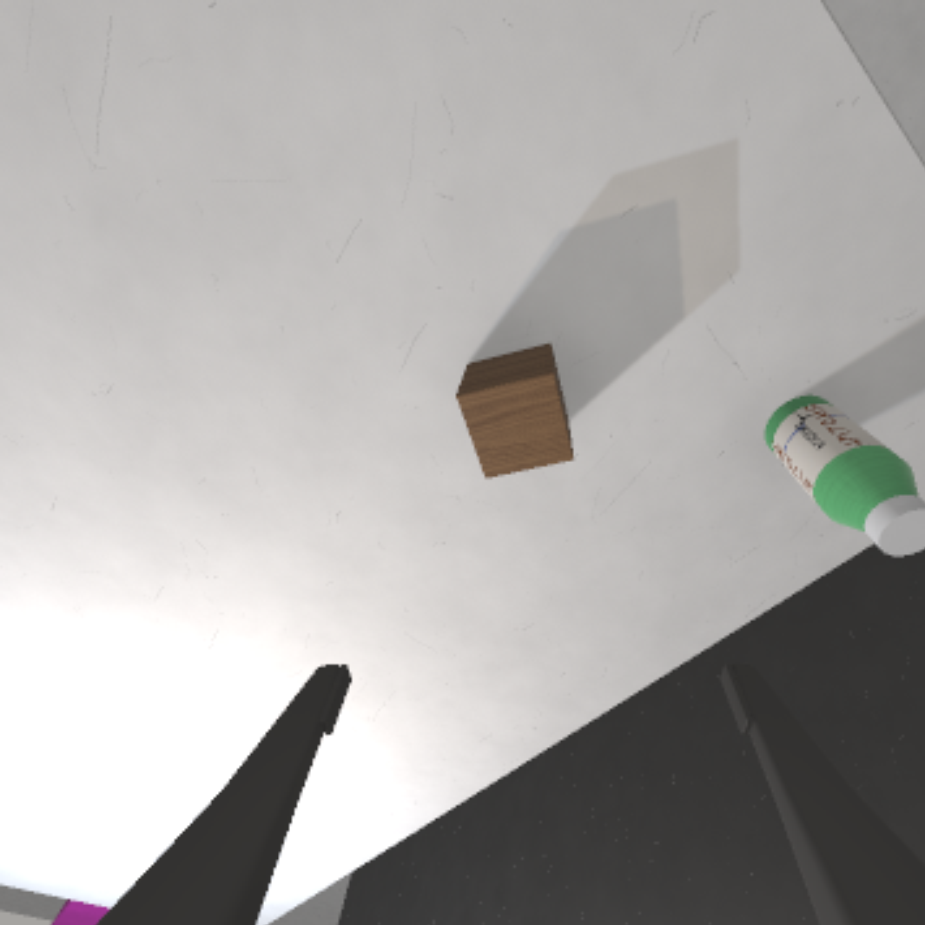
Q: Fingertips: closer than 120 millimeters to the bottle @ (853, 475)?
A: no
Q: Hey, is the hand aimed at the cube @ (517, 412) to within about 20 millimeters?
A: yes
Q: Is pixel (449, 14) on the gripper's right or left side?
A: left
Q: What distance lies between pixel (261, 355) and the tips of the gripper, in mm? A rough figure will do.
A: ~298 millimeters
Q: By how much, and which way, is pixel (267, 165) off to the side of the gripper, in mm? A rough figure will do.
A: left 146 millimeters
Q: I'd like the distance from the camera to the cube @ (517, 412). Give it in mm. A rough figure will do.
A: ~280 millimeters
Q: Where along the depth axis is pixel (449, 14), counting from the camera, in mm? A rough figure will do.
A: ~228 millimeters
